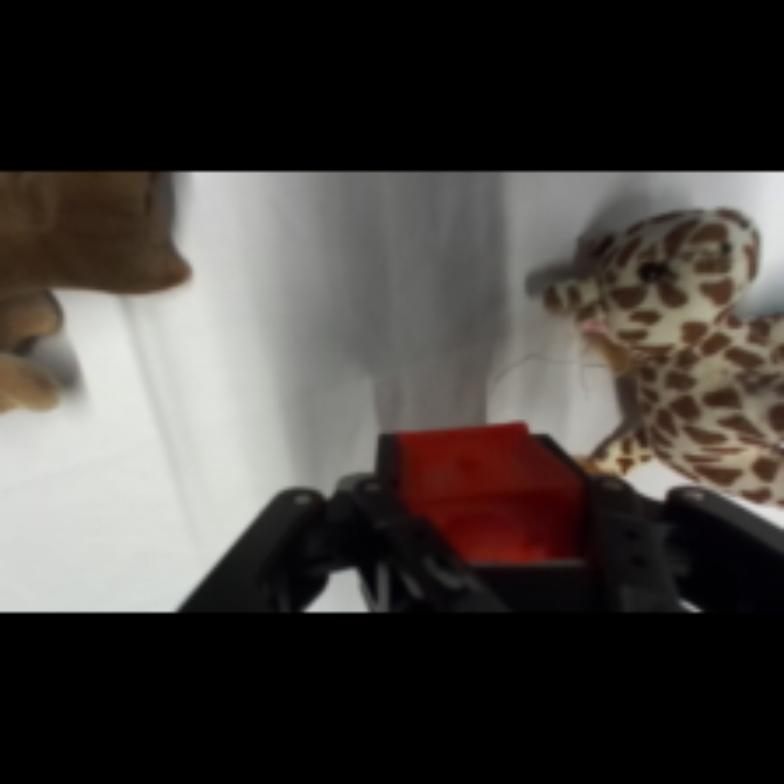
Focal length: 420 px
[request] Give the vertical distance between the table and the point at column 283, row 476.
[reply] 0.000 m.
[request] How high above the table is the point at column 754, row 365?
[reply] 0.055 m.
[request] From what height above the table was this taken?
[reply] 0.215 m.
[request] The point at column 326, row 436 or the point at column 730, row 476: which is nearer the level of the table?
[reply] The point at column 326, row 436.
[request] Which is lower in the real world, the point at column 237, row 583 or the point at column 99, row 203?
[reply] The point at column 99, row 203.
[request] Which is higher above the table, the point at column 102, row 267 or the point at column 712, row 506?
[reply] The point at column 712, row 506.
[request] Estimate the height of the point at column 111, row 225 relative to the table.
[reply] 0.038 m.
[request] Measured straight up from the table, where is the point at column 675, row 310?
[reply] 0.054 m.
